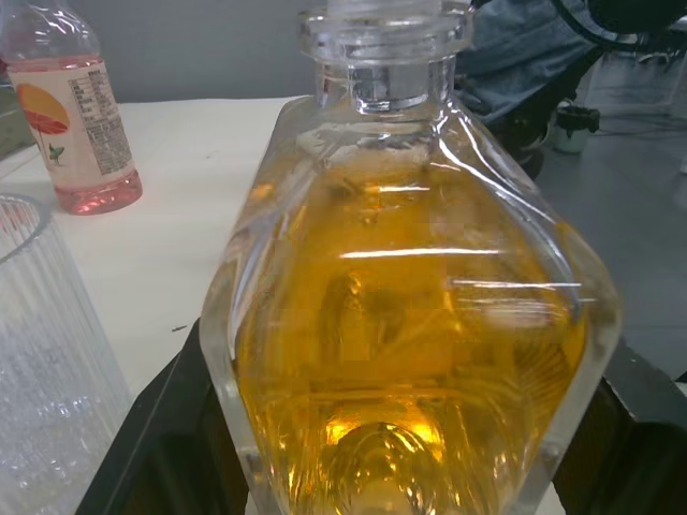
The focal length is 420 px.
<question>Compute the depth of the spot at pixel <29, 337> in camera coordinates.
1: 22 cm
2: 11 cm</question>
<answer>2</answer>
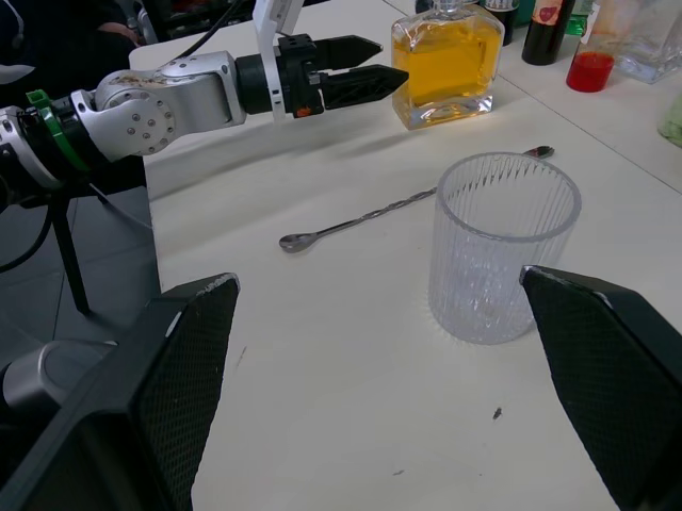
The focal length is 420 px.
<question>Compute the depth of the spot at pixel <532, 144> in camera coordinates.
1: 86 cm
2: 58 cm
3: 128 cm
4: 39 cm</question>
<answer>4</answer>
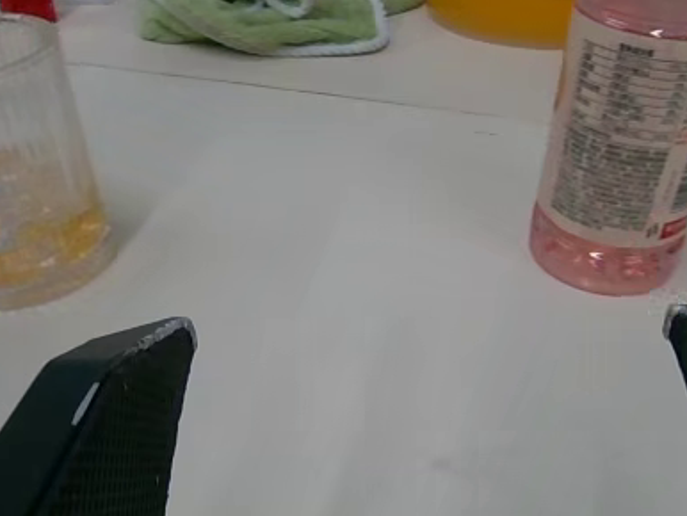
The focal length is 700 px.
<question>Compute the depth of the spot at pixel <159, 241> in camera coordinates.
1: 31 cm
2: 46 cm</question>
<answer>1</answer>
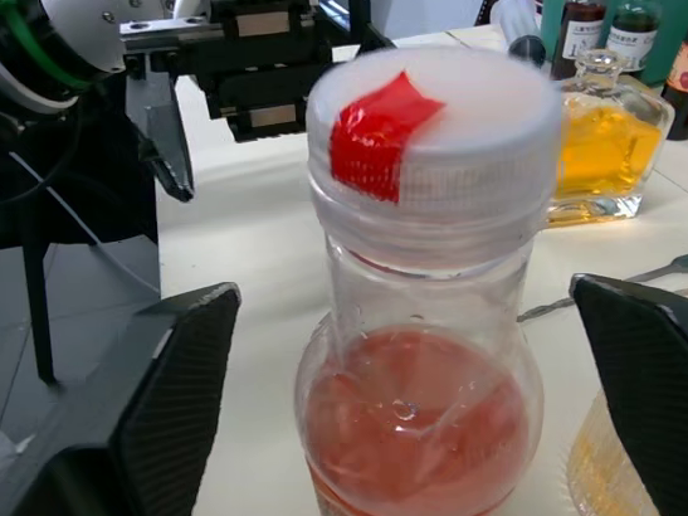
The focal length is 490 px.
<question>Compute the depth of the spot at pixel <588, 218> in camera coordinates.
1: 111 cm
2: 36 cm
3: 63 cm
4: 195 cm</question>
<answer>2</answer>
